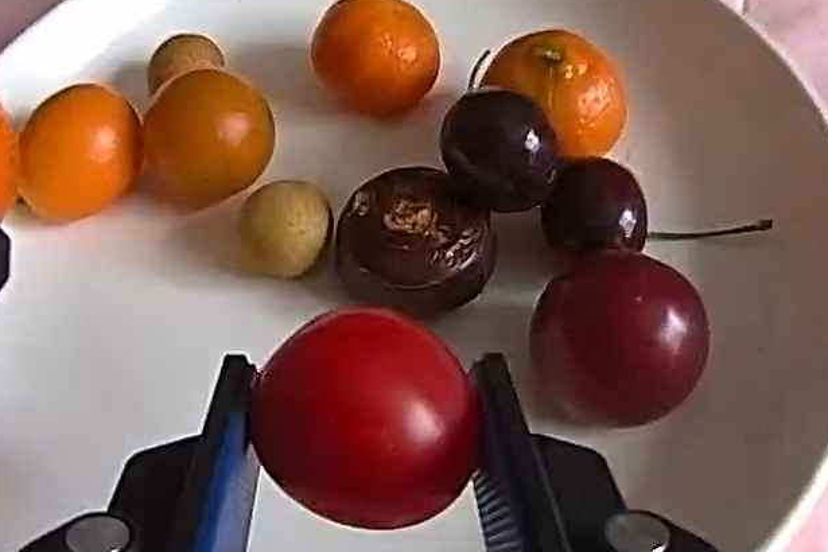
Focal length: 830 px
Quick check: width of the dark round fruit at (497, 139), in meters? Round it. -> roughly 0.03 meters
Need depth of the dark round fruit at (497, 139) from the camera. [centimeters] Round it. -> roughly 19 centimeters
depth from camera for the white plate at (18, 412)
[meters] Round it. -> roughly 0.19 meters
